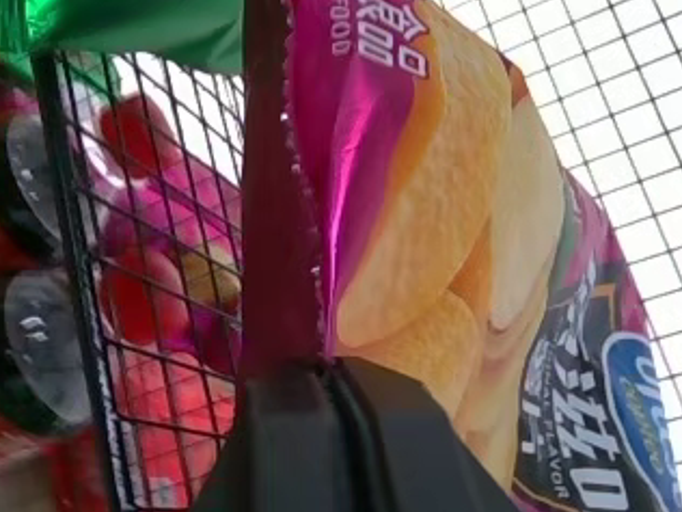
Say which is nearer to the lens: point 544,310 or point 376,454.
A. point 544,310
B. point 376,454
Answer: B
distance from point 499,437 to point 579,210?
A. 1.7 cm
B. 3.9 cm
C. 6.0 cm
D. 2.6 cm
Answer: C
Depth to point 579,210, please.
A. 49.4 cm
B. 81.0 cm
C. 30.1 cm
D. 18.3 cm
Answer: D
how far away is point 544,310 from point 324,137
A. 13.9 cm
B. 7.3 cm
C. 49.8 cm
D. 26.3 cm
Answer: B
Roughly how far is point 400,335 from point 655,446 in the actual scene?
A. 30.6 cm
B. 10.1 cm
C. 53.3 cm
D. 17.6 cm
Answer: B
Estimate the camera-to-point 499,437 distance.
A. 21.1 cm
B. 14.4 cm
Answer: B
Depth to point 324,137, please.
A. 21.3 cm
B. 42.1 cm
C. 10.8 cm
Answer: C
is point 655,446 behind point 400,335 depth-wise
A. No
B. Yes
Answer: B
